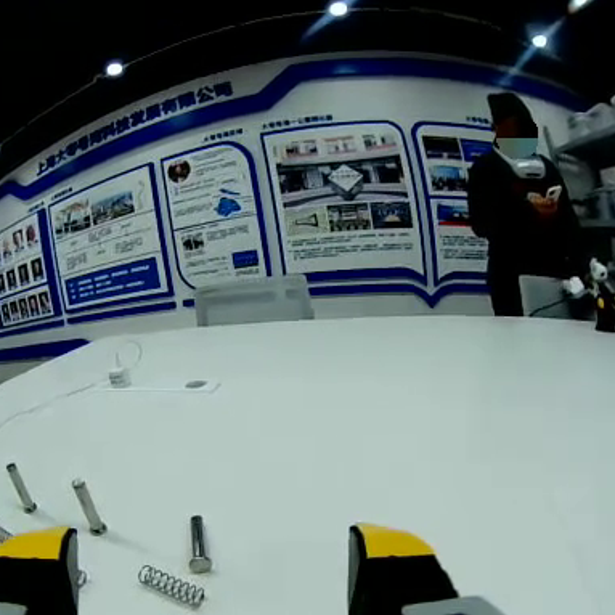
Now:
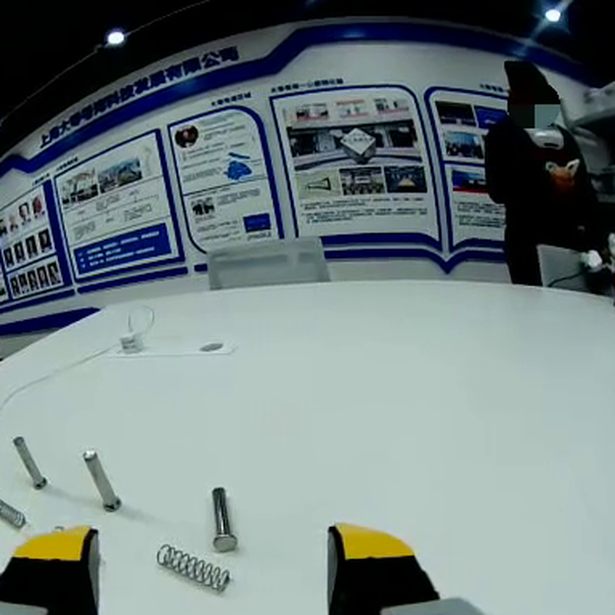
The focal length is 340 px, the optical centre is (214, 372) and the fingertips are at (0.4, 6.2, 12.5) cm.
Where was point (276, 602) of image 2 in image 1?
out of view
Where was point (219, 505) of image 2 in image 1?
[196, 530]
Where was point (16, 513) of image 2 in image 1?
[7, 534]
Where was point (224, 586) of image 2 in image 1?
[199, 603]
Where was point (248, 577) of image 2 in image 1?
[223, 597]
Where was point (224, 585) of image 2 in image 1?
[199, 602]
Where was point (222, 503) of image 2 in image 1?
[199, 529]
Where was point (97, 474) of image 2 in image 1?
[84, 501]
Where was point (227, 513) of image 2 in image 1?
[203, 538]
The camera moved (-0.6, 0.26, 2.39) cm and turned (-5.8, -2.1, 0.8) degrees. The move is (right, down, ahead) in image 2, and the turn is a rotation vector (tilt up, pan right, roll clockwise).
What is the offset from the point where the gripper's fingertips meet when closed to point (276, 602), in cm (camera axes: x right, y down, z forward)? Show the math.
Same point in image 1: out of view, so can't triangulate
Depth ≈ 16.6 cm
Right of the camera ≈ 3.7 cm
Down from the camera ≈ 13.7 cm
From the fingertips = (right, down, depth) - fingertips = (3.7, 13.7, 16.6) - (0.4, 6.2, 12.5) = (3.3, 7.5, 4.1) cm
Between the fingers? no
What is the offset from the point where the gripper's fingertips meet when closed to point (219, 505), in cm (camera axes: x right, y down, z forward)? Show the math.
Same point in image 1: (196, 530)
Lens distortion: too large to triangulate
Depth ≈ 23.8 cm
Right of the camera ≈ 0.3 cm
Down from the camera ≈ 9.8 cm
From the fingertips = (right, down, depth) - fingertips = (0.3, 9.8, 23.8) - (0.4, 6.2, 12.5) = (-0.1, 3.6, 11.3) cm
Between the fingers? no
